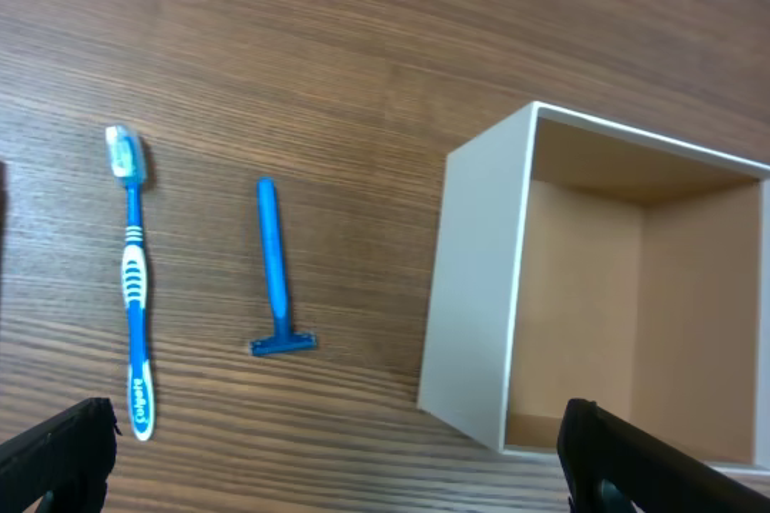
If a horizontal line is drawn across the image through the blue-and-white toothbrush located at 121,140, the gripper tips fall below it.
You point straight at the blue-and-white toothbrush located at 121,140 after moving 129 mm left and 14 mm up.
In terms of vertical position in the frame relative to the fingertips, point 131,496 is further down.
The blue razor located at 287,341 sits 206 mm from the gripper's fingertips.
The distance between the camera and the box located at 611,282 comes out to 370 mm.
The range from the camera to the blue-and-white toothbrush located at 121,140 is 274 mm.
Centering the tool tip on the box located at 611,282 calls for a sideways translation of 218 mm right.
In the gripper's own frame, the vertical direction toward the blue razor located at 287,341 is down.
